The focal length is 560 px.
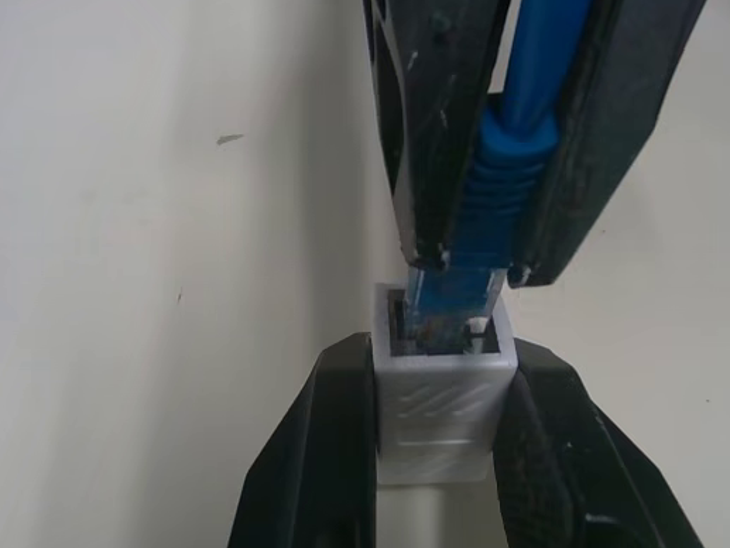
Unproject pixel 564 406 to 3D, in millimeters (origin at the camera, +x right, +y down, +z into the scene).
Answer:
(26, 17, 70)

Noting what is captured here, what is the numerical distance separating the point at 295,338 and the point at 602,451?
69mm

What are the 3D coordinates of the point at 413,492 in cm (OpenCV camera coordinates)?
(0.8, 3.9, 9.6)

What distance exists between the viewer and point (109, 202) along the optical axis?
0.138m

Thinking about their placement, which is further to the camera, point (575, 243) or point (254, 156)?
point (254, 156)

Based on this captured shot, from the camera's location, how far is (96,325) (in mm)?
119

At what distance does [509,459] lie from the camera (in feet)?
0.257

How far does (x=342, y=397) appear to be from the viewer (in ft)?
0.236

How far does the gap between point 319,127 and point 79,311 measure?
76 millimetres

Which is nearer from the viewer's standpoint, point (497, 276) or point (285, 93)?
point (497, 276)

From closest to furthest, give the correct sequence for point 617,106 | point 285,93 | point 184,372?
point 617,106, point 184,372, point 285,93

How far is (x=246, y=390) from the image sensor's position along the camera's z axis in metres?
0.111

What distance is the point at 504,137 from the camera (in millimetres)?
57

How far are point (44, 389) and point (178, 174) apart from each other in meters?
0.060

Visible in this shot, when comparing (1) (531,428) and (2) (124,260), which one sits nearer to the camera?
(1) (531,428)

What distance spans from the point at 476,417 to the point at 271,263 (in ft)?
0.209

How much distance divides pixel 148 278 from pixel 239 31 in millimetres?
91

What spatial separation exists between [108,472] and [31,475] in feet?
0.046

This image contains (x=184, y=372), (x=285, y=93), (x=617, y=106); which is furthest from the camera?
(x=285, y=93)

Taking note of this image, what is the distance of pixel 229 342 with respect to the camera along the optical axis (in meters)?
0.117

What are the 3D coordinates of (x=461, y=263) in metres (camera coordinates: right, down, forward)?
(0.011, -0.001, 0.065)

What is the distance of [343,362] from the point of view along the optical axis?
79 mm

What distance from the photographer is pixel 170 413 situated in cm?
10.9
